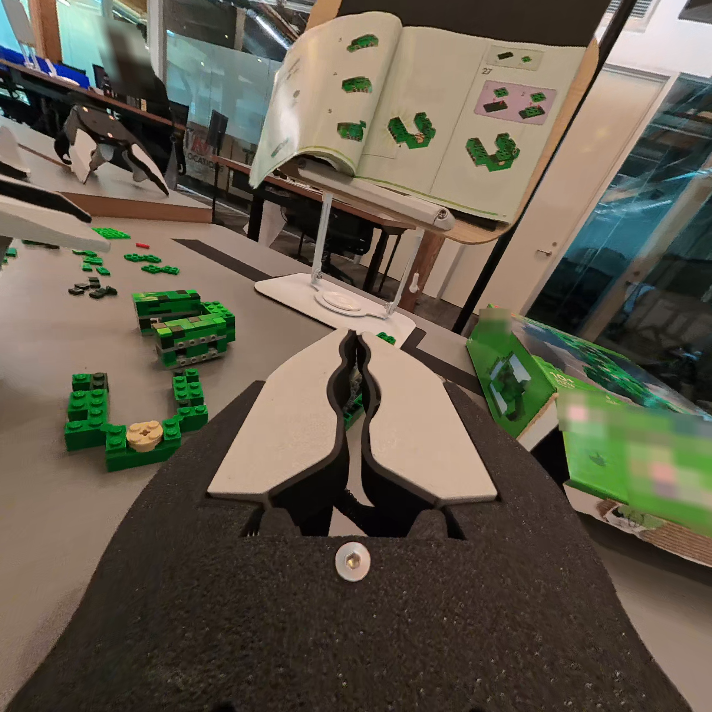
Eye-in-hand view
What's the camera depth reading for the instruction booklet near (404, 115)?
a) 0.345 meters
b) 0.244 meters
a
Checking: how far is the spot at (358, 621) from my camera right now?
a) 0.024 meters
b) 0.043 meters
b
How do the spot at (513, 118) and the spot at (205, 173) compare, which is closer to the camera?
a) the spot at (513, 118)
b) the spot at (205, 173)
a
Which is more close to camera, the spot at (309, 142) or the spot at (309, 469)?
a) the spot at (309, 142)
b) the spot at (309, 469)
b
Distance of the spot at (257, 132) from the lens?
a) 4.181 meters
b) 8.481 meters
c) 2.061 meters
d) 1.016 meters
a
